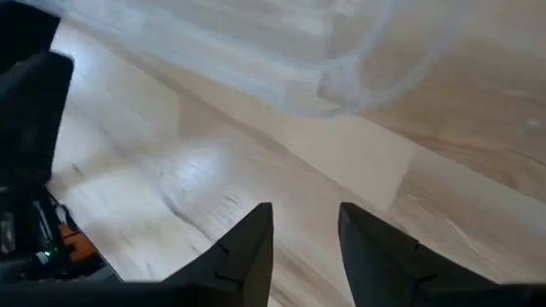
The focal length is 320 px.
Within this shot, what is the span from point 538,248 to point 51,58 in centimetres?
21.3

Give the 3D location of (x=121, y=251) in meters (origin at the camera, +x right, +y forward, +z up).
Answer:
(-0.249, 0.519, -0.162)

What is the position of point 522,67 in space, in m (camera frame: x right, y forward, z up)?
(0.081, 0.101, 0.028)

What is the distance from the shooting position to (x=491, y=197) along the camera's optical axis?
0.120m

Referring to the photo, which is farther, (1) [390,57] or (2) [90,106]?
(2) [90,106]

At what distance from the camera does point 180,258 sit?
35.9 centimetres

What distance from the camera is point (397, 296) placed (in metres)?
0.069

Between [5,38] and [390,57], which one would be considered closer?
[390,57]

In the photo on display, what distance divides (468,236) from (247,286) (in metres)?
0.114

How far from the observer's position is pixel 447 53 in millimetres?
113

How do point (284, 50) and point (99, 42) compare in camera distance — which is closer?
point (284, 50)

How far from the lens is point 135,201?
15.40 inches

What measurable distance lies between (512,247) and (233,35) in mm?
168

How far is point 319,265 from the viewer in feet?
0.663

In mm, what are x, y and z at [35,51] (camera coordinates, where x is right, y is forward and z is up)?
(-139, 189, 60)

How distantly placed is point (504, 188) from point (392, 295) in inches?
3.03

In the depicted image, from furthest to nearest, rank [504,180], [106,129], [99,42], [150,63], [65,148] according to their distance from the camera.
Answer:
[65,148] > [106,129] > [99,42] > [150,63] > [504,180]

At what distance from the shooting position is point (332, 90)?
0.497 feet

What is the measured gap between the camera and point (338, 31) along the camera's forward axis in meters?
0.139

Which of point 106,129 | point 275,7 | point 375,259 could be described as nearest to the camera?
point 375,259

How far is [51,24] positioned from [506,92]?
0.716ft

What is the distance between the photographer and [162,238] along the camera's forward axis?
37.6 centimetres

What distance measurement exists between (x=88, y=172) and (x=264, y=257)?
1.611 feet
